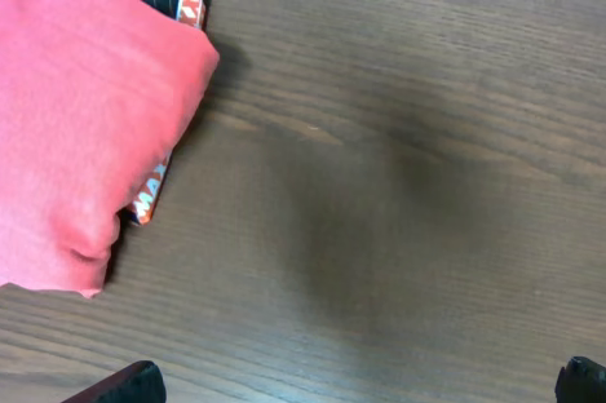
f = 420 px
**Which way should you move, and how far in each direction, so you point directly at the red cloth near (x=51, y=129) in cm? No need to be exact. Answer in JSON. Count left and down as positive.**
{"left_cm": 17, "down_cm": -2}

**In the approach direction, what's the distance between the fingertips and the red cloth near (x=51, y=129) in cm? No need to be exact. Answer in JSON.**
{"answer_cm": 15}

